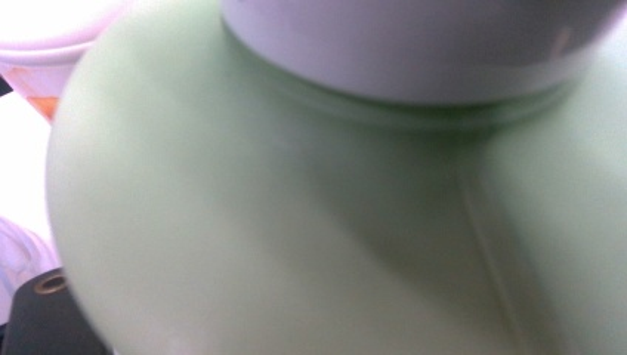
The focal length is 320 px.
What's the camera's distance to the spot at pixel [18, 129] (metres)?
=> Roughly 0.282 m.
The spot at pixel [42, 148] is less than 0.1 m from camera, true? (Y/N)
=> N.
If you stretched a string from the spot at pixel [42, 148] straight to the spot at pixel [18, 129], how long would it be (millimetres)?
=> roughly 37 mm
